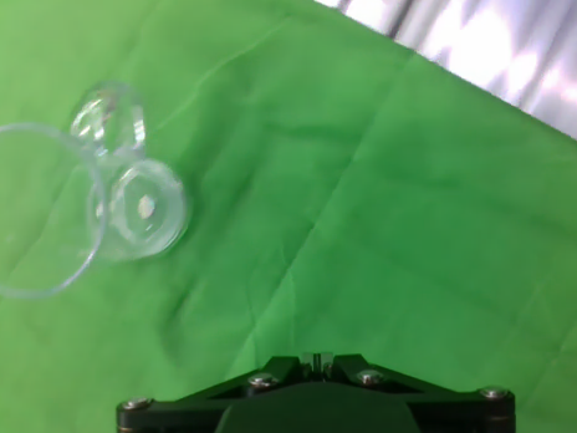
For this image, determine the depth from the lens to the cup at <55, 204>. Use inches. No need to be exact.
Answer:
The cup at <55, 204> sits about 18 in away.
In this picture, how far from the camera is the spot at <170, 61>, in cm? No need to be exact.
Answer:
Close to 42 cm.
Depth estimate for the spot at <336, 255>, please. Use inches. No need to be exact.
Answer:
16 in or so.
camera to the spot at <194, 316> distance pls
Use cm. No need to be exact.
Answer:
Depth: 42 cm.
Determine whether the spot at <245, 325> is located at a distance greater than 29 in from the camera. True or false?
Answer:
False
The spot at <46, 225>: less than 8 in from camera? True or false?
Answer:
False
